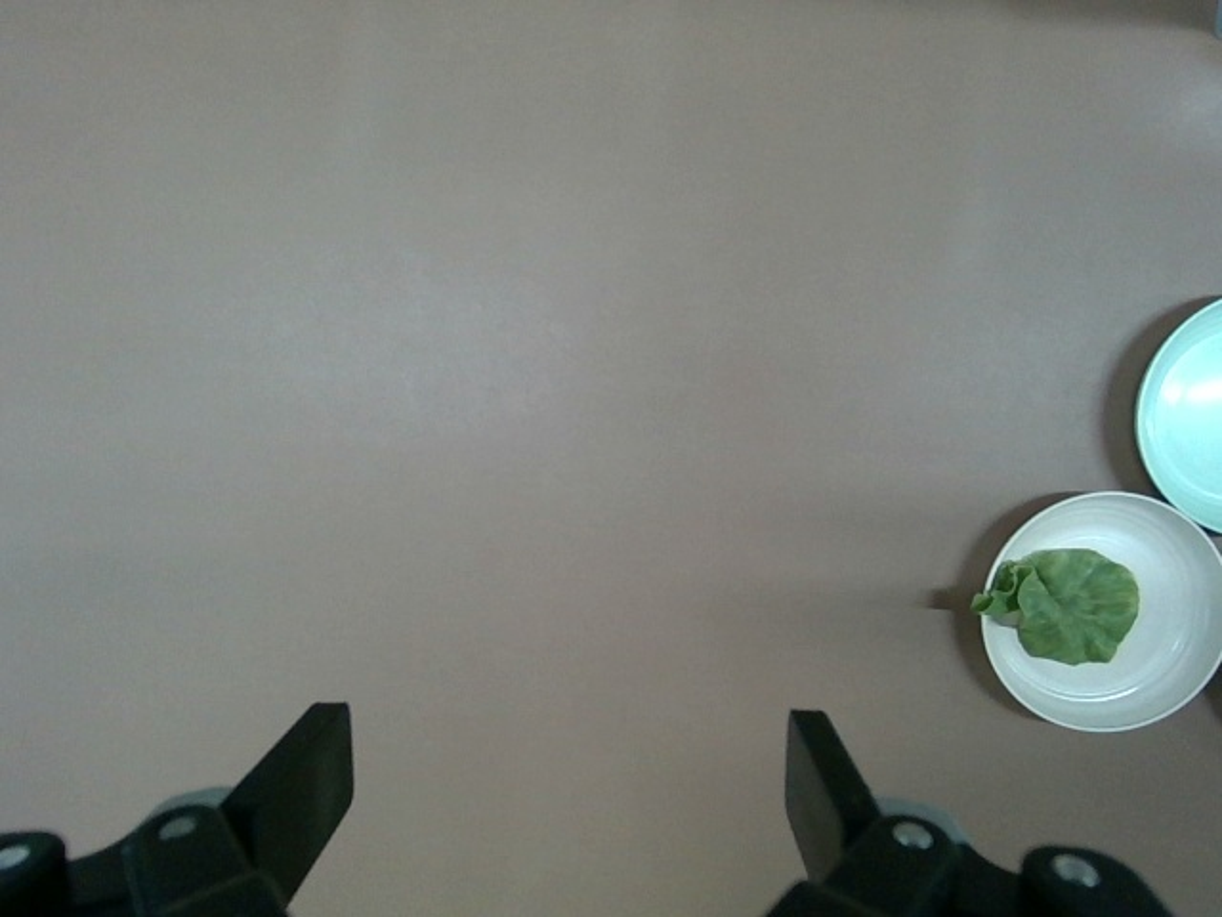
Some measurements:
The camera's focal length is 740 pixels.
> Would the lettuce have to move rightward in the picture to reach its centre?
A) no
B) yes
A) no
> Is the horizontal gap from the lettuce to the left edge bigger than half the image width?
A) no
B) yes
B) yes
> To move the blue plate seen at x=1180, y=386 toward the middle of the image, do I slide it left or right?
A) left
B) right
A) left
